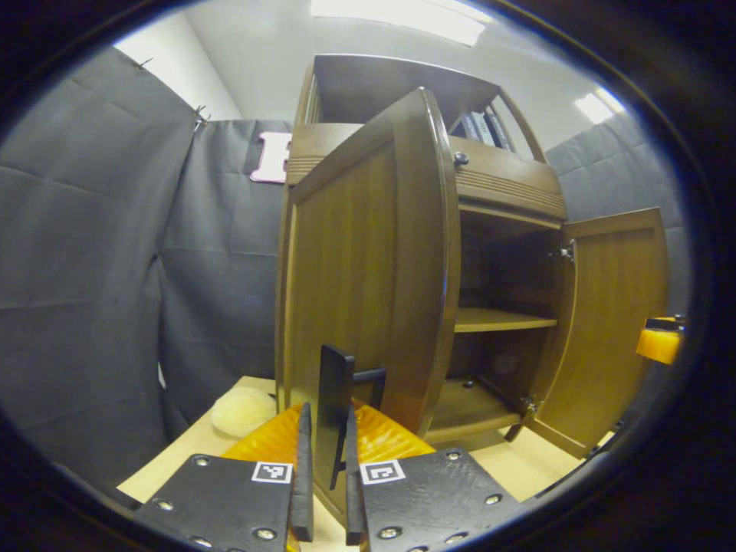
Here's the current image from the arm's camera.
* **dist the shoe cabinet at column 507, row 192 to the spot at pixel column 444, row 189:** 38.6 cm.
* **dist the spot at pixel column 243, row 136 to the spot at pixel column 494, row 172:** 123.1 cm.
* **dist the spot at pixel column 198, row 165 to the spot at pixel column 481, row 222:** 122.0 cm.
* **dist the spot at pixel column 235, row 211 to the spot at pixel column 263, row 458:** 109.6 cm.
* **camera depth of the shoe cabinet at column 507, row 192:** 41.7 cm.
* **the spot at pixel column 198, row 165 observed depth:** 87.2 cm.
